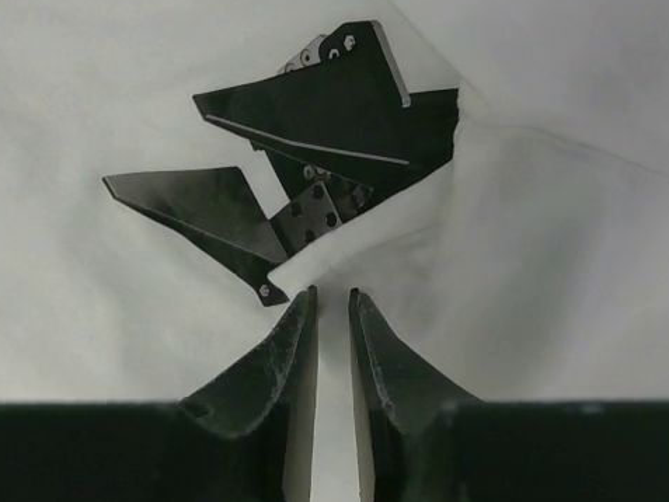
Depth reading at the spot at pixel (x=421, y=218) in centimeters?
15.1
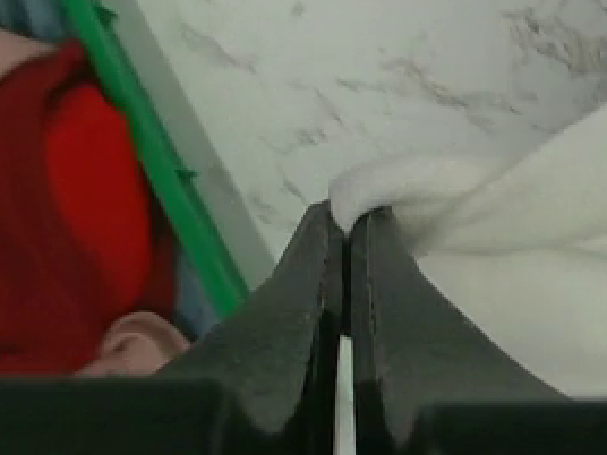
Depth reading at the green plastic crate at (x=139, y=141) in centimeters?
50.0
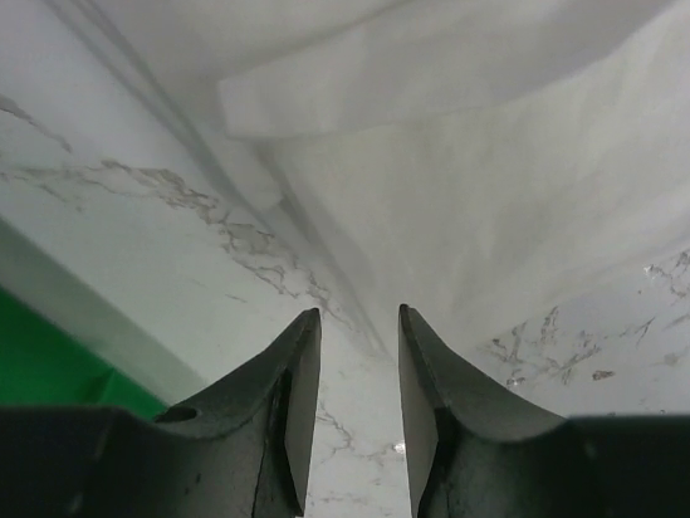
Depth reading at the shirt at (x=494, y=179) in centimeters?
16.0
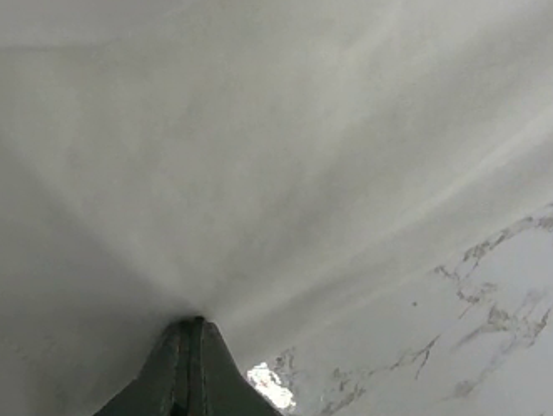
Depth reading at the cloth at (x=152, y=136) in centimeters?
11.8
